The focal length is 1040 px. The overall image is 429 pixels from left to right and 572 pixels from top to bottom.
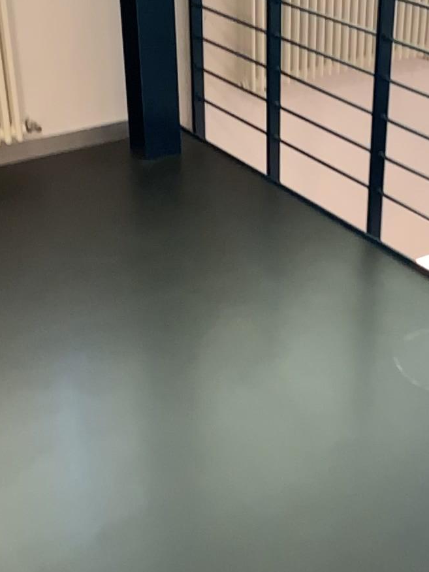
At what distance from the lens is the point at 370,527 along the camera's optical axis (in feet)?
7.40

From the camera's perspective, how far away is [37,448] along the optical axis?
2.53 meters

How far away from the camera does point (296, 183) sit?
396cm

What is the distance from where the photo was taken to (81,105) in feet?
14.0

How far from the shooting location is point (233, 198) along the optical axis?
3806 mm

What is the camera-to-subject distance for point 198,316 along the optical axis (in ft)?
10.00

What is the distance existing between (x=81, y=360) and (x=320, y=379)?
25.7 inches

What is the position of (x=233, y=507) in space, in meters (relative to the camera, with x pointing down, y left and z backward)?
(0.49, -0.04, -2.33)

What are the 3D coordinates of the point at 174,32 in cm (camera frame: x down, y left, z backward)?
(-107, 17, -433)

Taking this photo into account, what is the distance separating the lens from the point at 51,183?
3920 millimetres

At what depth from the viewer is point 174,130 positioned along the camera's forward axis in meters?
4.36

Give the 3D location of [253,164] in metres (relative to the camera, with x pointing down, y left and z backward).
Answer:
(-0.48, -0.15, -4.10)

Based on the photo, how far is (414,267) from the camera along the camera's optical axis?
335cm
